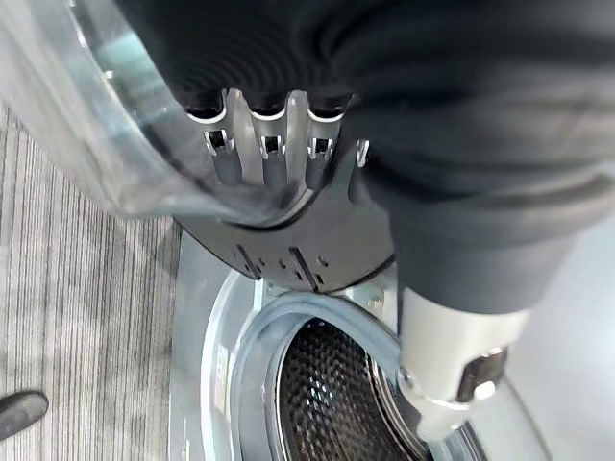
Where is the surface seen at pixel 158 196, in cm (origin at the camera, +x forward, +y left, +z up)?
(22.8, 11.9, 3.9)

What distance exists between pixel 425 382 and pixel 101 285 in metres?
0.60

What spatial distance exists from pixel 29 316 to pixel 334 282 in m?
0.52

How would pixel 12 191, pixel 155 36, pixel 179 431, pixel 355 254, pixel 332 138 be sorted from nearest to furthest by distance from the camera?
pixel 155 36 < pixel 332 138 < pixel 355 254 < pixel 12 191 < pixel 179 431

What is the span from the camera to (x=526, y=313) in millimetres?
62

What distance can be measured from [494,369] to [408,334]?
0.02 metres

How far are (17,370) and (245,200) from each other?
519 mm

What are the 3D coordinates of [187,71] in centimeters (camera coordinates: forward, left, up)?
(7.7, 3.2, 4.5)

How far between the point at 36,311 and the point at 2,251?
10.2 cm

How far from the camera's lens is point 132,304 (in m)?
0.55

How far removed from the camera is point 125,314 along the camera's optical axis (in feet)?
1.79

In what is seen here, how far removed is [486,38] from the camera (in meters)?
0.04

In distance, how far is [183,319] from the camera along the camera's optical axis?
0.54 m

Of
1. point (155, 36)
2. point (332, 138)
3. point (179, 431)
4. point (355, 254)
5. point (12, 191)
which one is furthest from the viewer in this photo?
point (179, 431)

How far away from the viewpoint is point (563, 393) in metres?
0.15

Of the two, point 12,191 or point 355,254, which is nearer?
point 355,254

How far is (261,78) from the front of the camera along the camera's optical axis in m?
0.07

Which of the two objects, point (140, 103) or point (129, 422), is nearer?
point (140, 103)

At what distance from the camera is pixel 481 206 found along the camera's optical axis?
5.0cm

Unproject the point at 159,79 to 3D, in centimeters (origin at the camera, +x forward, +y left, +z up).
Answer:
(19.8, 10.2, 11.1)

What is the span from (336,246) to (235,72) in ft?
0.47

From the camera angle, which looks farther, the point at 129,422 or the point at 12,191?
the point at 129,422

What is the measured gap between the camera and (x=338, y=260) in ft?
0.70
